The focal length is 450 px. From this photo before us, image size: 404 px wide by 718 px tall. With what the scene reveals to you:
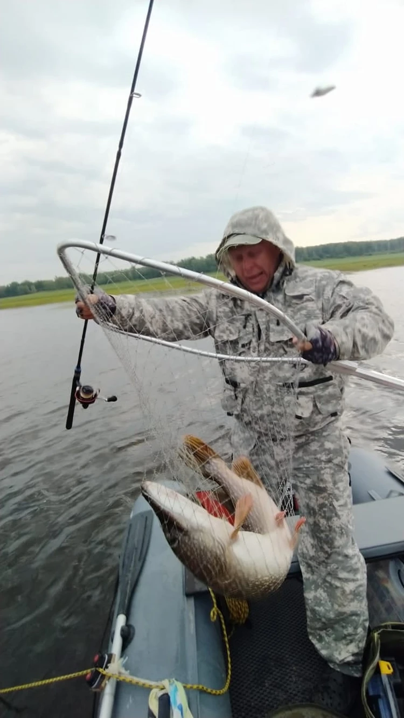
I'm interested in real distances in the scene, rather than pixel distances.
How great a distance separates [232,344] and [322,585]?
1.57m

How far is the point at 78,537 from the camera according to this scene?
6.11 metres

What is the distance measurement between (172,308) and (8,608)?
4262mm

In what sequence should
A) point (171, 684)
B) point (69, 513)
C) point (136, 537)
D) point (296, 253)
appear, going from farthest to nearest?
point (69, 513) → point (136, 537) → point (296, 253) → point (171, 684)

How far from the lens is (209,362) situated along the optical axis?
138 inches

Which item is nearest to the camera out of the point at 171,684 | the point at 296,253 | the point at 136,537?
the point at 171,684

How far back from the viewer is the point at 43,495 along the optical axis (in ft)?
23.5

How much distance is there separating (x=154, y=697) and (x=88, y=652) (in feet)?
8.64

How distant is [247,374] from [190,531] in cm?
102

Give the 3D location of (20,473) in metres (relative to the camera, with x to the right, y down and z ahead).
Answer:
(-3.18, 2.01, 7.93)

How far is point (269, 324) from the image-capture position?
9.11 feet

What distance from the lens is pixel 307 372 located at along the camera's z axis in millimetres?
2688

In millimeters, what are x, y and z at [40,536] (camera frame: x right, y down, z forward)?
(-2213, 2423, 6184)

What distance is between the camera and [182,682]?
2533 millimetres

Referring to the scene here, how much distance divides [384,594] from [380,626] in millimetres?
502

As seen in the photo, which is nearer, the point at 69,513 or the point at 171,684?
the point at 171,684

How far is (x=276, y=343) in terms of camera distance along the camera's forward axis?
279cm

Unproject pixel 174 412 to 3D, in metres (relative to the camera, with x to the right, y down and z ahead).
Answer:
(-0.19, 0.39, 3.24)

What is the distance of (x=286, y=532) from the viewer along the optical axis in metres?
2.38

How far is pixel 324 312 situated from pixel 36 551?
203 inches

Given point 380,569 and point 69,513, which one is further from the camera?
point 69,513

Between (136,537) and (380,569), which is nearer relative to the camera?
(380,569)

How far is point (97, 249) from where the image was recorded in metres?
2.04
